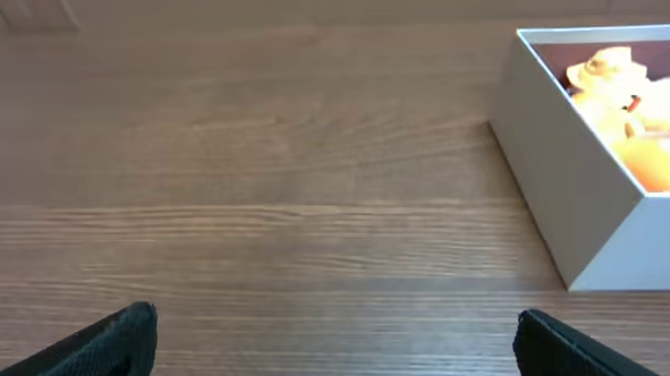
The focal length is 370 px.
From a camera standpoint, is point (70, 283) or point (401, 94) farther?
point (401, 94)

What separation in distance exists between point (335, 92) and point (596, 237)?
29.5 centimetres

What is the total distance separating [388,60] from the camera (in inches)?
18.49

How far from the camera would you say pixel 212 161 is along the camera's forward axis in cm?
34.6

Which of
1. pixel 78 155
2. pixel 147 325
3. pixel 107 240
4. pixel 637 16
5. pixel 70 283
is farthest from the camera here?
pixel 637 16

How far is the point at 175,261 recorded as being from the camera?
269 mm

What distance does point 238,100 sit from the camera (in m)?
0.420

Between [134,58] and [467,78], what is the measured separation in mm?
446

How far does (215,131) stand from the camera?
0.380 m

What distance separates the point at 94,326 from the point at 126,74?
49.4 cm

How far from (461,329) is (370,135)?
201 millimetres

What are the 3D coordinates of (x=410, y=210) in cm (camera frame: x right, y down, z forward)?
(6.0, 1.7, 29.2)

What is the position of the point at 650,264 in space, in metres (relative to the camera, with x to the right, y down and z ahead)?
(0.190, 0.046, 0.217)

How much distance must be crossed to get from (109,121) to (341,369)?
0.363 metres

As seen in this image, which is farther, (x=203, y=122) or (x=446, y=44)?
(x=446, y=44)

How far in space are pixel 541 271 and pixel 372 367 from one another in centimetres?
13.3

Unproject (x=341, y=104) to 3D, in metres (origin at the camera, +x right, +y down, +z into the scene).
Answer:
(0.008, -0.091, 0.403)

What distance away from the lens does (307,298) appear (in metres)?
0.243

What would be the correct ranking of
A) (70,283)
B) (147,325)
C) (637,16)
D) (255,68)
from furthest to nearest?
(637,16) > (255,68) > (70,283) > (147,325)

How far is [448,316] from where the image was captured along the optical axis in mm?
229

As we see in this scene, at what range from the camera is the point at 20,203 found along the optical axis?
31.9 centimetres

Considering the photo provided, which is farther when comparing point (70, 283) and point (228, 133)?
point (228, 133)

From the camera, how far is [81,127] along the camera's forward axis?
399 millimetres
